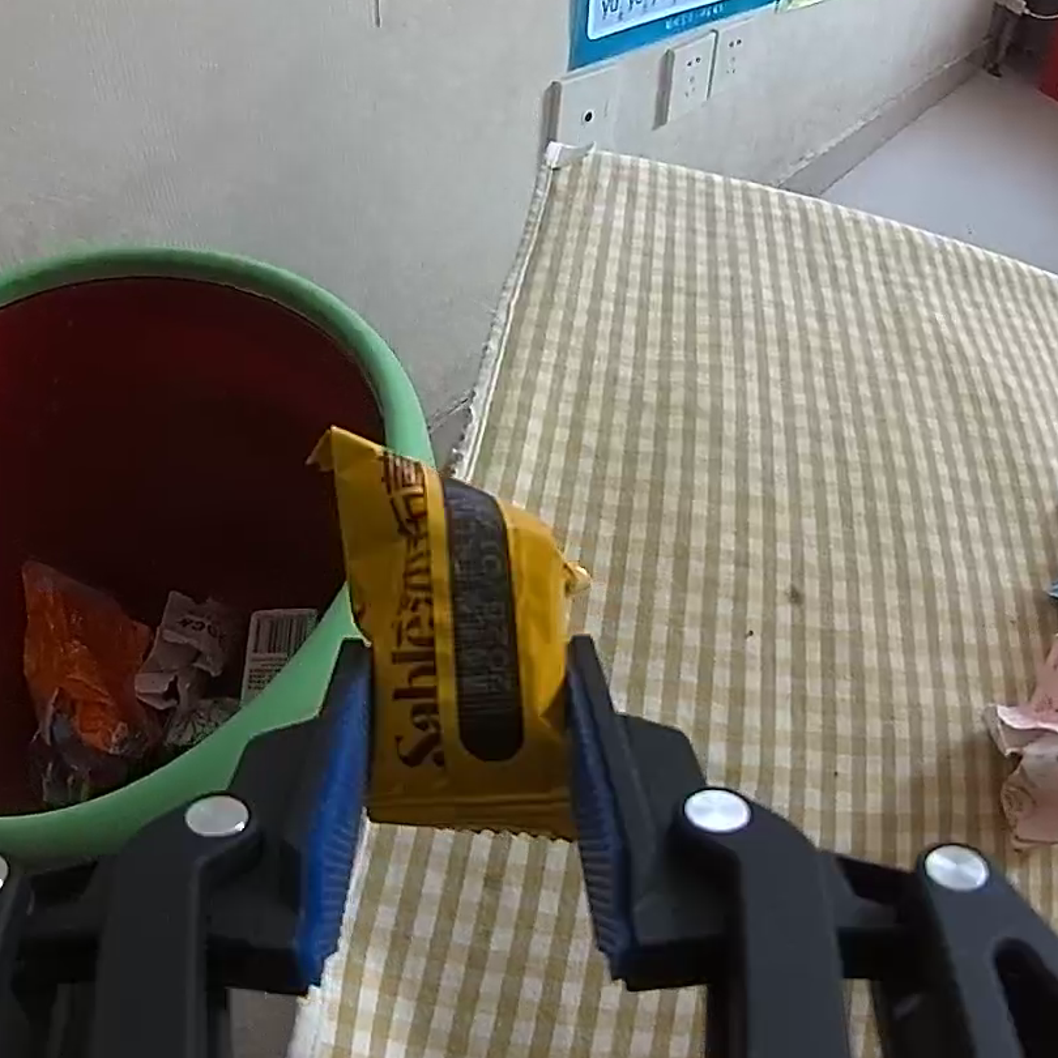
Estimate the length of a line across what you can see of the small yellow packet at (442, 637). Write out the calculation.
Actual size ≈ 5.3 cm
Opposite edges: (432, 825), (451, 481)
Apparent size = √((451 − 432)² + (825 − 481)²) = 345 px
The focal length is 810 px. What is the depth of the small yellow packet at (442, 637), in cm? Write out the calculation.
Distance from the camera = focal length × actual size ÷ apparent size = 810 × 5.3 ÷ 345 = 12.4 cm
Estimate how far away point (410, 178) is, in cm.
56.0
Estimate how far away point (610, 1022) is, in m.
0.165
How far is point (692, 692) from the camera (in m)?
0.222
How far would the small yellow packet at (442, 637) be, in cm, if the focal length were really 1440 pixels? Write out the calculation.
Distance from the camera = focal length × actual size ÷ apparent size = 1440 × 5.3 ÷ 345 = 22.1 cm
